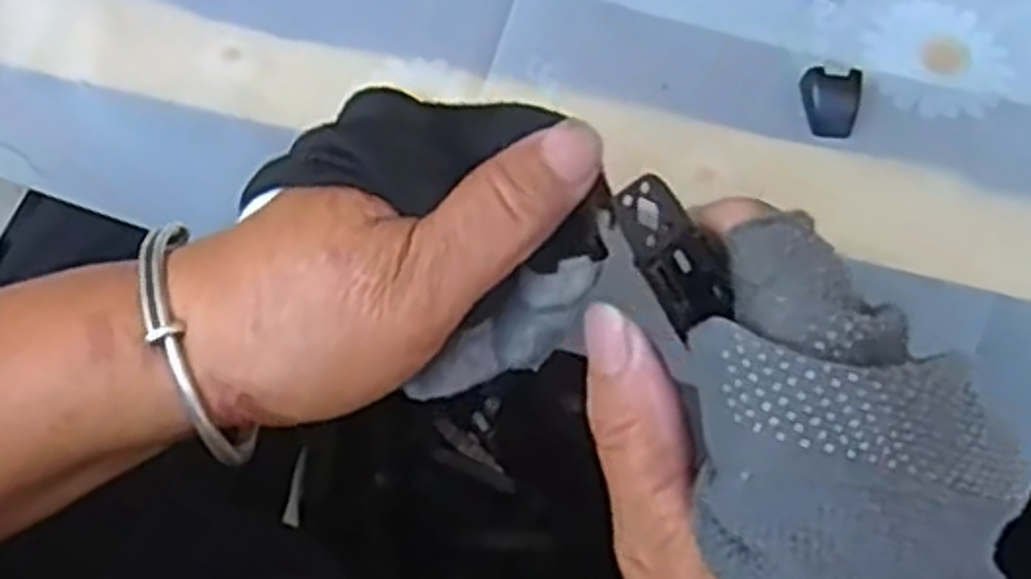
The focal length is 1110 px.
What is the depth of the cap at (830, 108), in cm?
37.8
